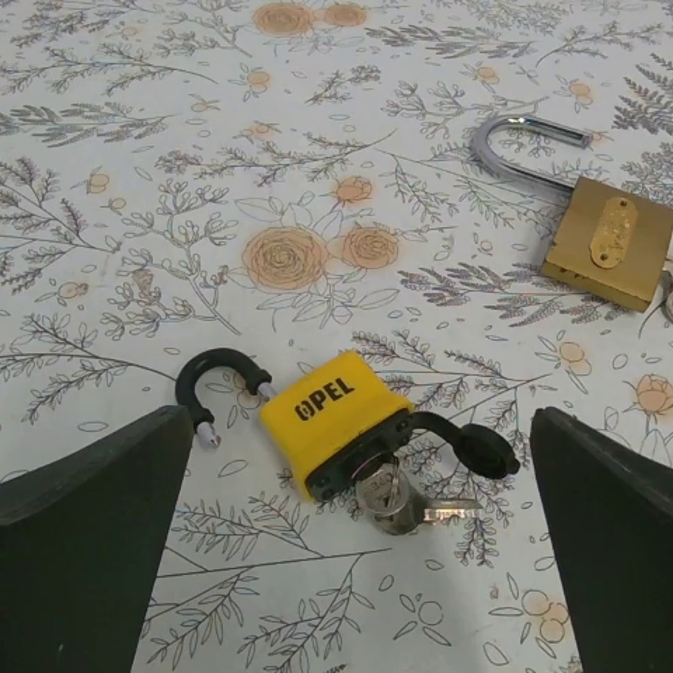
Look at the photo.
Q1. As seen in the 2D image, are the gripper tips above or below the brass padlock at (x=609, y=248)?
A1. The gripper tips appear below the brass padlock at (x=609, y=248) in the 2D image.

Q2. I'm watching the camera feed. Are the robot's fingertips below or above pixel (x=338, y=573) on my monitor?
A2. The robot's fingertips appear above pixel (x=338, y=573) in the image.

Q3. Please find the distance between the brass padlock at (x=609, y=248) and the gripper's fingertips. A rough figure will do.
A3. About 0.18 metres straight-line.

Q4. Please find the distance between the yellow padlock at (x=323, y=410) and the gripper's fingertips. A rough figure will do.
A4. About 0.07 metres straight-line.

